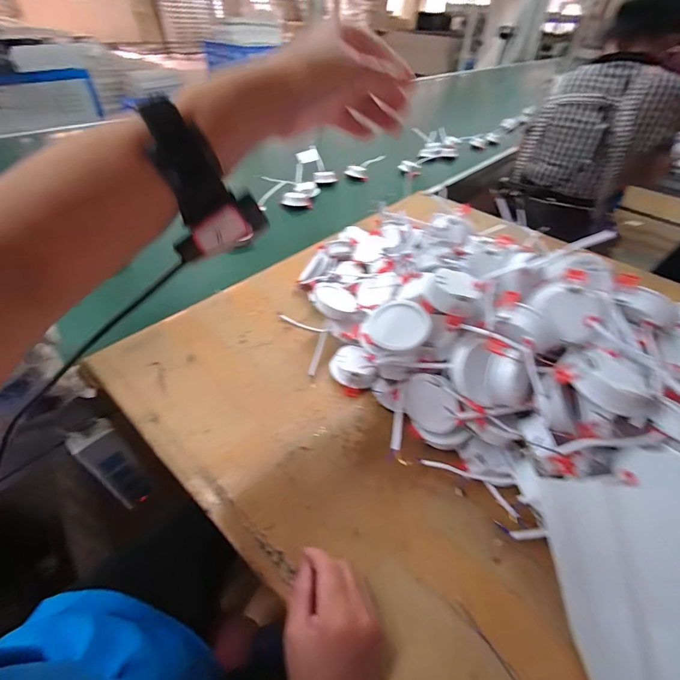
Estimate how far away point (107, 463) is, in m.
0.560
